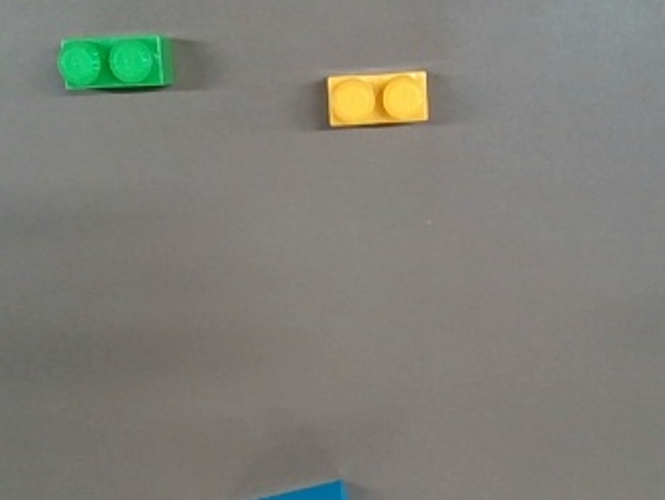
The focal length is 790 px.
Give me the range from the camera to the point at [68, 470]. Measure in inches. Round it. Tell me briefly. The distance from the camera to the point at [68, 470] is 23 inches.
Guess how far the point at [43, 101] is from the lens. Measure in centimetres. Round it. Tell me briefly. The point at [43, 101] sits 54 centimetres from the camera.
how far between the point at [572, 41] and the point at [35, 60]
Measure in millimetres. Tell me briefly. Measured point to point, the point at [572, 41] and the point at [35, 60] are 361 millimetres apart.
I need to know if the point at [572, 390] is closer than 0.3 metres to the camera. No.
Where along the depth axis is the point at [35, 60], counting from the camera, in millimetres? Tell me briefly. From the lens, the point at [35, 60] is about 530 millimetres away.
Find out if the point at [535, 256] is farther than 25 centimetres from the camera Yes.
